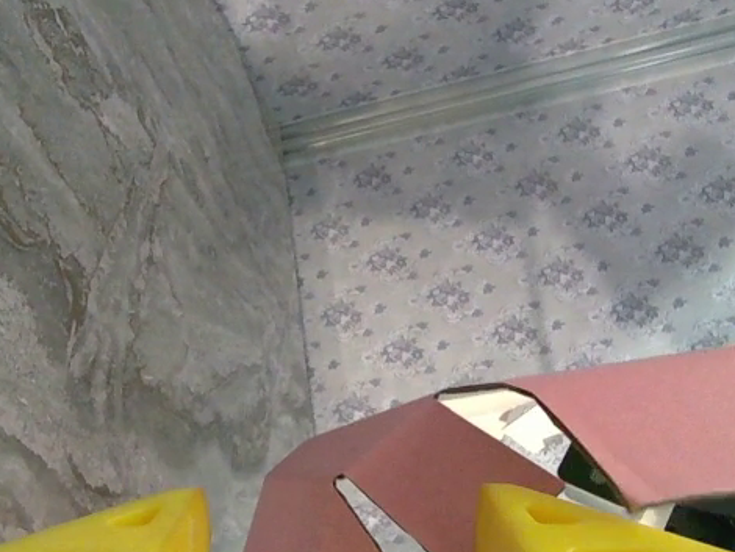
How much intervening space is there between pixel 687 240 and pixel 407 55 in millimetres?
379

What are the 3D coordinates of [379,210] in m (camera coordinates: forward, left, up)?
(0.786, -0.014, 0.083)

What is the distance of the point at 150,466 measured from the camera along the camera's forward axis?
0.961 ft

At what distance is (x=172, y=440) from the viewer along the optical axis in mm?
321

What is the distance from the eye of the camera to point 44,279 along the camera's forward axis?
240 mm

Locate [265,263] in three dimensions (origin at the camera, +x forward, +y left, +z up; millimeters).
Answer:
(562, 95, 11)

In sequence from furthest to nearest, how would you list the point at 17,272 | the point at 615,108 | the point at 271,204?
the point at 615,108 > the point at 271,204 > the point at 17,272

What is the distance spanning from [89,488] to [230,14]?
516mm

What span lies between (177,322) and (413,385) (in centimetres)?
39.6

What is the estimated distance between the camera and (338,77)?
73.6cm

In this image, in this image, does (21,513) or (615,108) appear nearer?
(21,513)

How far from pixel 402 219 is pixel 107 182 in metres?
0.502

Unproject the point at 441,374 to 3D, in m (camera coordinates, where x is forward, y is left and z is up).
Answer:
(0.702, -0.083, -0.112)

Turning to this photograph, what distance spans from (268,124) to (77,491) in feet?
1.707

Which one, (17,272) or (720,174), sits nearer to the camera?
(17,272)

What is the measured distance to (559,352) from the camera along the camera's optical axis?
687 millimetres

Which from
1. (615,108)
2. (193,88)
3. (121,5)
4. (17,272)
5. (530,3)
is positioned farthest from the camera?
(615,108)

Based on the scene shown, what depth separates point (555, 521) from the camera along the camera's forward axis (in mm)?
79

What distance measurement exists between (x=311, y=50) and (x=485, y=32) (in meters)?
0.200

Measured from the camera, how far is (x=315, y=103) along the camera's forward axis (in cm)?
77.5

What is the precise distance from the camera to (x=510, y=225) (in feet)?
2.452

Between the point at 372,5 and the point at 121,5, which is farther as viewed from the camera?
the point at 372,5

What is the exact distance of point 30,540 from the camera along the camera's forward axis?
6.9 centimetres
